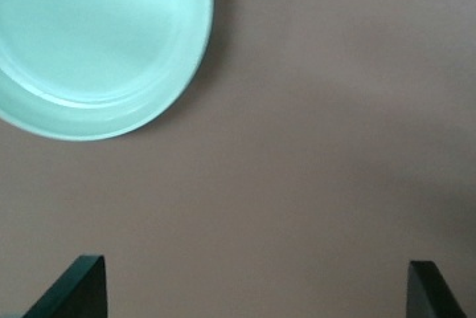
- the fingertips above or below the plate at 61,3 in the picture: below
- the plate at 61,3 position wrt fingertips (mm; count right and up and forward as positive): [-148, 108, 198]
